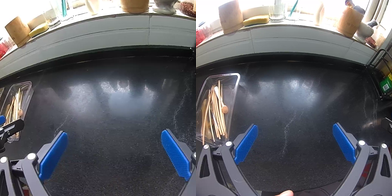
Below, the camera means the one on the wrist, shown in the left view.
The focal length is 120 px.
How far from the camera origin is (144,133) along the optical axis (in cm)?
26.6

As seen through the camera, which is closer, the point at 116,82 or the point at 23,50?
the point at 116,82

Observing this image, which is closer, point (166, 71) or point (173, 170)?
point (173, 170)

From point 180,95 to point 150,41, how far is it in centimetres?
22.2

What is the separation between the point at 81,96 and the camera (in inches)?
14.92

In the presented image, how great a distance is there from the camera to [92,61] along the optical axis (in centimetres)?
45.5

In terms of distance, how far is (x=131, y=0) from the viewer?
23.9 centimetres

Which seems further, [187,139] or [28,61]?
[28,61]

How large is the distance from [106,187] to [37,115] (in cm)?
33.9

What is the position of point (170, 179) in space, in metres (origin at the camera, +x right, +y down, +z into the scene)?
(0.166, 0.199, 0.186)

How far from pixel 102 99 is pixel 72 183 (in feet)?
0.871

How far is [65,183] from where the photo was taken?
24.9 centimetres

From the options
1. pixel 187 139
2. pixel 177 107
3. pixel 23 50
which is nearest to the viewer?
pixel 187 139

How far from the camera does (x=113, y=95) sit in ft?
1.139

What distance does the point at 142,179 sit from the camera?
0.210 m

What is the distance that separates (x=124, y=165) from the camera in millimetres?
241

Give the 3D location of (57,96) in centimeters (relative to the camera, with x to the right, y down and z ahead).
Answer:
(-15.0, -0.6, 41.1)

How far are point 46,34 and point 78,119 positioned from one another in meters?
0.347

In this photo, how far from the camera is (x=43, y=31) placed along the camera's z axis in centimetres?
38.3

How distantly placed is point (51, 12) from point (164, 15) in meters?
0.420

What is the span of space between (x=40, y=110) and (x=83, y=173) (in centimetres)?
27.3

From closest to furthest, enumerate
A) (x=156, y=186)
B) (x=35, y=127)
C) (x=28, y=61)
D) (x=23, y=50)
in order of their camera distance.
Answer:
(x=156, y=186)
(x=35, y=127)
(x=23, y=50)
(x=28, y=61)

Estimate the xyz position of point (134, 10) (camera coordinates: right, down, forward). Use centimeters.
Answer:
(10.0, -27.1, 26.7)
